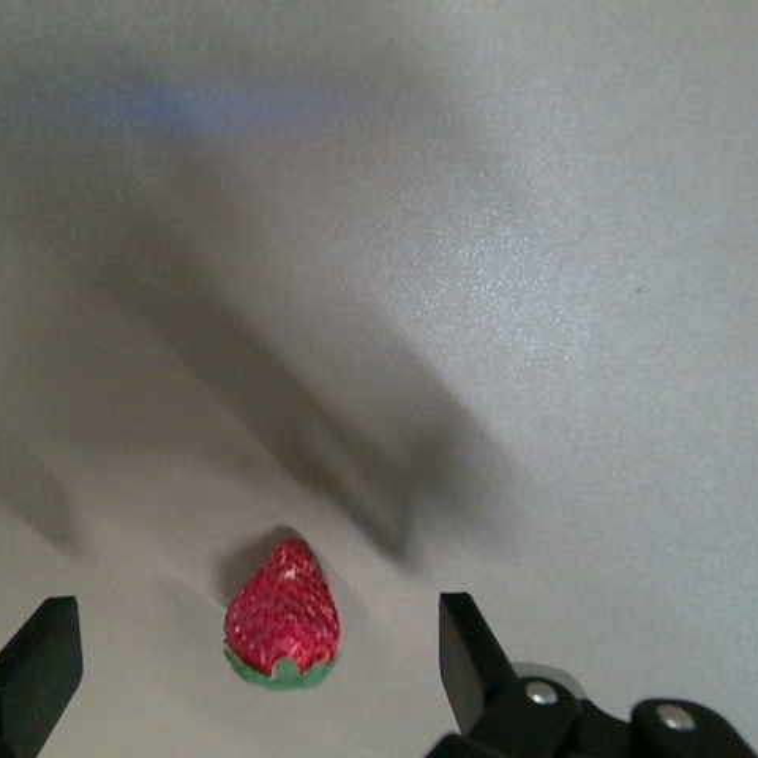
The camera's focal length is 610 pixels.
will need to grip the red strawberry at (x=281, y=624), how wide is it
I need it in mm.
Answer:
Approximately 29 millimetres.
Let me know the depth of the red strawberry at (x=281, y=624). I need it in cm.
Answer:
Maybe 15.6 centimetres.
